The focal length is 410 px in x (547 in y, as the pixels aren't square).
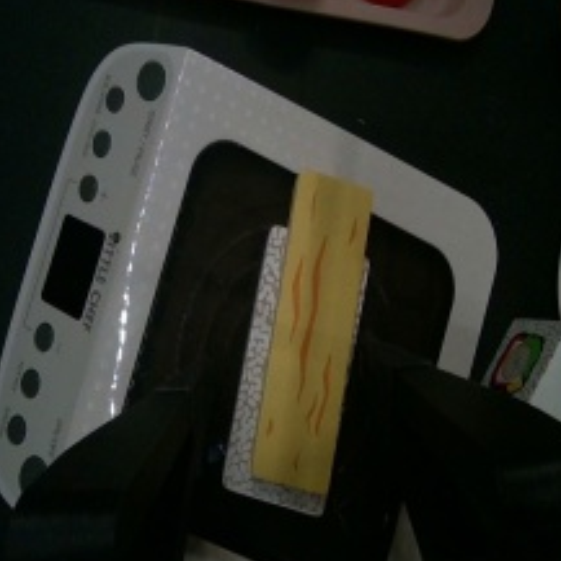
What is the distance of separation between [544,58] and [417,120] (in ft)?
0.22

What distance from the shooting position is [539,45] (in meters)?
0.19

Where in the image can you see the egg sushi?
(314,327)

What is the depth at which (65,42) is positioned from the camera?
17.9cm

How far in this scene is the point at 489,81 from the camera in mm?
190

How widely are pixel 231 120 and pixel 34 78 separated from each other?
0.297 feet

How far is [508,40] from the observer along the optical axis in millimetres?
191

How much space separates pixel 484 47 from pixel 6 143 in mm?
217

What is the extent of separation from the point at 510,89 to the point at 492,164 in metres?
0.03

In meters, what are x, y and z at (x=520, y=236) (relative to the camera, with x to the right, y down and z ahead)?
(0.111, -0.015, 0.187)

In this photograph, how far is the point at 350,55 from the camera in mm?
186

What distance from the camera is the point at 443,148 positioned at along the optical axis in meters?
0.19

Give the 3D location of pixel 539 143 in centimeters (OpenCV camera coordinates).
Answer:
(12.1, -4.8, 19.0)

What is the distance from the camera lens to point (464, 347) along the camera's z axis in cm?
16.9

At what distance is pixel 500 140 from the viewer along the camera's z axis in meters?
0.19
